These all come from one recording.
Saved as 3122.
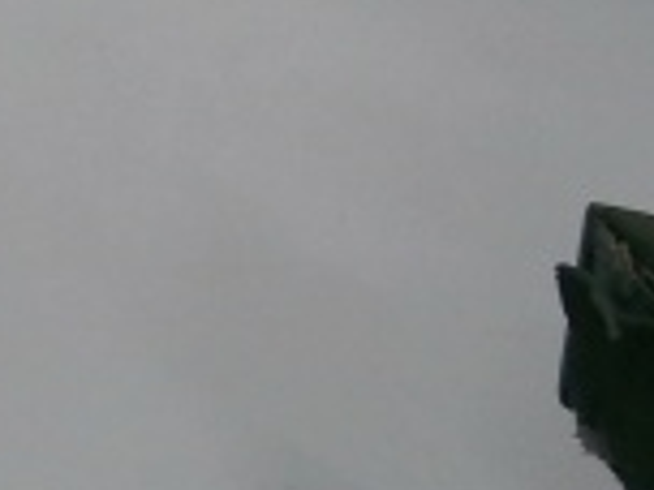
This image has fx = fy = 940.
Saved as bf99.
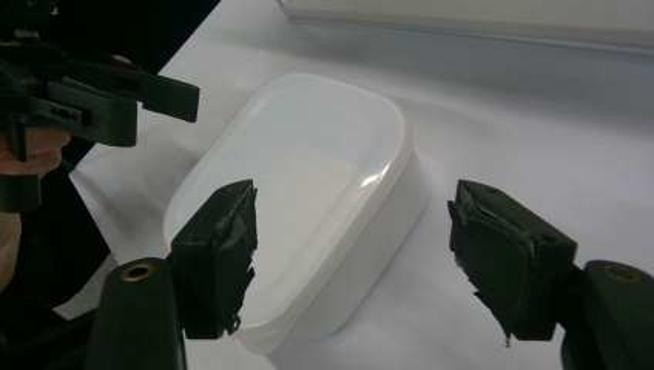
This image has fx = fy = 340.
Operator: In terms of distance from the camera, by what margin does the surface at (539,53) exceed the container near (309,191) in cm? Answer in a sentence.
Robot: Compared with the container near (309,191), the surface at (539,53) is farther from the lens by 5.2 centimetres.
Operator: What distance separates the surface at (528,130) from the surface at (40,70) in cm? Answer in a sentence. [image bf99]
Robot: Going straight from the surface at (528,130) to the surface at (40,70) covers 27.3 centimetres.
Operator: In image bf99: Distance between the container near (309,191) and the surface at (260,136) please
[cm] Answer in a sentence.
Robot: Going straight from the container near (309,191) to the surface at (260,136) covers 5.4 centimetres.
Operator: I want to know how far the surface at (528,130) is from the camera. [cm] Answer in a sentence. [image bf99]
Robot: The depth at the surface at (528,130) is 18.3 centimetres.
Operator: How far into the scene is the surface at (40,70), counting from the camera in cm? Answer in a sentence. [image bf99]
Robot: Measured from the camera, the surface at (40,70) is 18.6 centimetres away.
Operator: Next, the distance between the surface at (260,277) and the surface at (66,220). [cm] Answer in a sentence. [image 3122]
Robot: The estimated distance from the surface at (66,220) to the surface at (260,277) is 5.5 centimetres.
